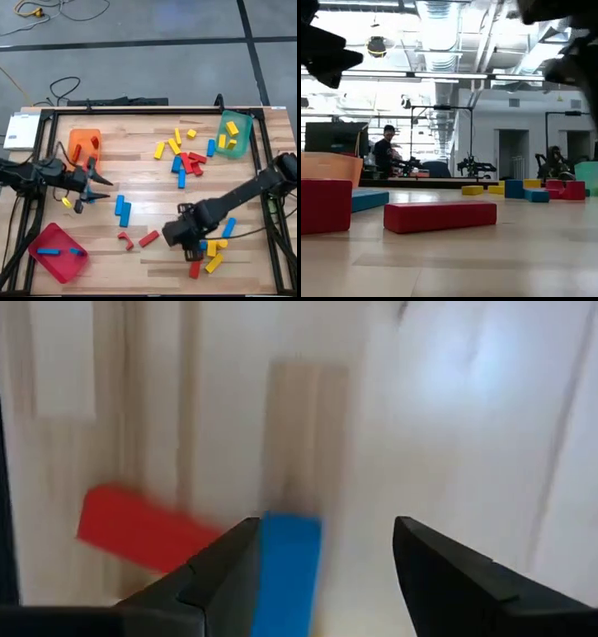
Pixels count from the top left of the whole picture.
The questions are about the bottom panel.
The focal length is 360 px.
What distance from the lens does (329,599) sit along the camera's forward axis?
18.5cm

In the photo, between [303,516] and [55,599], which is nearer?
[303,516]

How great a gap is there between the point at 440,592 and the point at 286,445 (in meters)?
0.107

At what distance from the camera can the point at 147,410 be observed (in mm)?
174

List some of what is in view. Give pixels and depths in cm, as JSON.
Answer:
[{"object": "red bar", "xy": [142, 528], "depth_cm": 17.4}, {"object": "blue block", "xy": [286, 570], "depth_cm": 15.3}]

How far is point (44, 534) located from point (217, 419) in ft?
0.404

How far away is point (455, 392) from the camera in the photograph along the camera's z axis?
0.158m

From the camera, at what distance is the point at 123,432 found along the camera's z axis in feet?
0.585

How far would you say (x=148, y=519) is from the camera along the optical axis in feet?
0.571

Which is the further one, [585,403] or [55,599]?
[55,599]

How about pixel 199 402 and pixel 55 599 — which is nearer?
pixel 199 402

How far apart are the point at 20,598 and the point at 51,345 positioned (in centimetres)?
15.0

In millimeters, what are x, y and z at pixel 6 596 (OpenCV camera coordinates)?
(-175, 76, 208)

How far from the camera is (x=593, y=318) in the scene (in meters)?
0.146

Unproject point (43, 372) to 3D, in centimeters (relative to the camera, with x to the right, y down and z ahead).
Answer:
(-12.8, -4.8, 17.6)

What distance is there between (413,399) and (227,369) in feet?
0.279

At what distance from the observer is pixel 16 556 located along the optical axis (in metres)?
0.202

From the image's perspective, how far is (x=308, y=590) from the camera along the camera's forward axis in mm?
155
